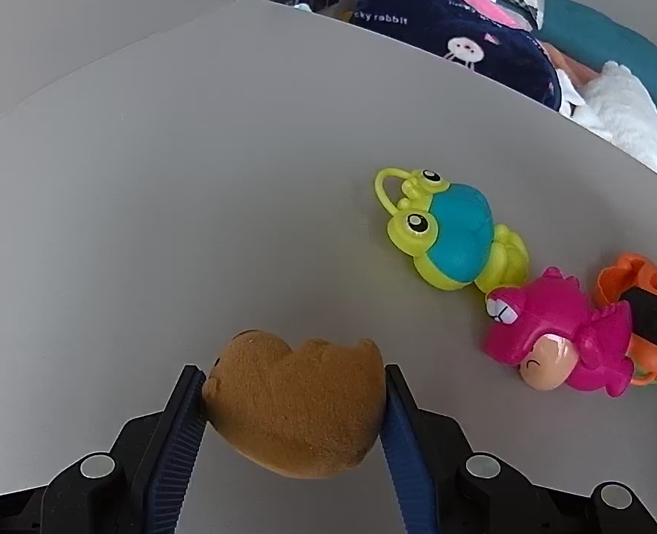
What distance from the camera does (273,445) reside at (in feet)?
0.320

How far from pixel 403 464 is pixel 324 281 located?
0.323ft

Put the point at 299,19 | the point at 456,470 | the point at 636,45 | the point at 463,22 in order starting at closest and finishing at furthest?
the point at 456,470
the point at 299,19
the point at 463,22
the point at 636,45

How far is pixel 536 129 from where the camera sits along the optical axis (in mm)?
319

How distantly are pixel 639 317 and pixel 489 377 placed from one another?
73mm

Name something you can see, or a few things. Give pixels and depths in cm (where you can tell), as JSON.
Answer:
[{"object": "pink dinosaur toy", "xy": [559, 342], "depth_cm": 14.4}, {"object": "grey table", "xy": [69, 220], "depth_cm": 17.5}, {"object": "orange shell toy", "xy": [637, 287]}, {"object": "brown plush toy", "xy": [299, 409], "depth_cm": 10.0}]

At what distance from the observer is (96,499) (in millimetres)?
64

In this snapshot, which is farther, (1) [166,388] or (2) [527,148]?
(2) [527,148]

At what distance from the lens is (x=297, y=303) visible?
0.171m

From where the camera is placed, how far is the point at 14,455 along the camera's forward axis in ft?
0.359

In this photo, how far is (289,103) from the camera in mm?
266

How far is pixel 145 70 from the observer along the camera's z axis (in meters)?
0.268

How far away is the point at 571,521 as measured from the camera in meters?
0.067

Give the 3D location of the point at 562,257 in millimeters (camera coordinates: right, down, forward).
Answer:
(126, -6, 224)

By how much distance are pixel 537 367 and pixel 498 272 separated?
45 mm

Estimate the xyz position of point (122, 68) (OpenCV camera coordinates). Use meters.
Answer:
(-0.136, -0.135, 0.266)

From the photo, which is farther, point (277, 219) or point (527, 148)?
point (527, 148)

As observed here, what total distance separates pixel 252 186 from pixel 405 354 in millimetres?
104
